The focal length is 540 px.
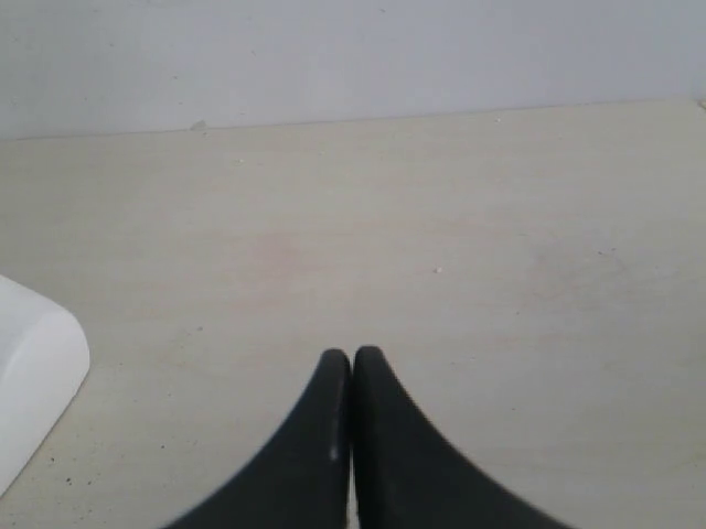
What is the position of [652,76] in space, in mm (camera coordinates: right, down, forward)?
(340, -187, 621)

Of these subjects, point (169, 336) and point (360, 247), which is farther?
point (360, 247)

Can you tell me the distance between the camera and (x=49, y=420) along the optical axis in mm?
323

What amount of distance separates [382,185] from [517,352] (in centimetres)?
24.2

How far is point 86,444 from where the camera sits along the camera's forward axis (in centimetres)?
31.4

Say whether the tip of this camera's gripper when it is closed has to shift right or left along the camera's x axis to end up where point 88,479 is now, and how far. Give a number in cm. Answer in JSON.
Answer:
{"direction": "left", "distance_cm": 14.1}

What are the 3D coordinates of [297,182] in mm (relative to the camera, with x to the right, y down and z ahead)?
(-56, -61, 558)

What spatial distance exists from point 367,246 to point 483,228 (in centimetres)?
10.0

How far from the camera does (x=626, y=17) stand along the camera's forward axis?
0.581 meters

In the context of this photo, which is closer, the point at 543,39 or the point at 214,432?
the point at 214,432

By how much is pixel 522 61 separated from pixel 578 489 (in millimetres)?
481

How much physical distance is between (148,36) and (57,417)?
1.471 ft

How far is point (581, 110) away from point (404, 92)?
8.26 inches

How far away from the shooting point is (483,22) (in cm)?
59.1

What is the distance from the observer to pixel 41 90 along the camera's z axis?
669mm

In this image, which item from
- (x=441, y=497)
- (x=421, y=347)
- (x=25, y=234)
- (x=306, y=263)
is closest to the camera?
(x=441, y=497)

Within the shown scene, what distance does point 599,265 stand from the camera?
411 millimetres

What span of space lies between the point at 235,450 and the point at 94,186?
1.288 ft

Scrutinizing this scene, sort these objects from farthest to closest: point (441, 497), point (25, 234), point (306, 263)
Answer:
point (25, 234) > point (306, 263) > point (441, 497)

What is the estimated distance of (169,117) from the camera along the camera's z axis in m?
0.681

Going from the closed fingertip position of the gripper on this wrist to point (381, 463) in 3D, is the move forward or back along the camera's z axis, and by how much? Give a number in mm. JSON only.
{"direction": "back", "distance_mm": 46}

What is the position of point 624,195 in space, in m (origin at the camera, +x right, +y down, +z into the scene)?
(0.243, -0.041, 0.488)

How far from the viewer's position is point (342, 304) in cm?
39.7

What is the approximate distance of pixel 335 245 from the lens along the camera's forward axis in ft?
1.507

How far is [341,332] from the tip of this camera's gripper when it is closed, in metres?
0.255

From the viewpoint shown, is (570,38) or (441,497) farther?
(570,38)

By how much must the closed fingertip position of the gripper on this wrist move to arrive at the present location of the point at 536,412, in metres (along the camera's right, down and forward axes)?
(0.104, 0.064, 0.187)
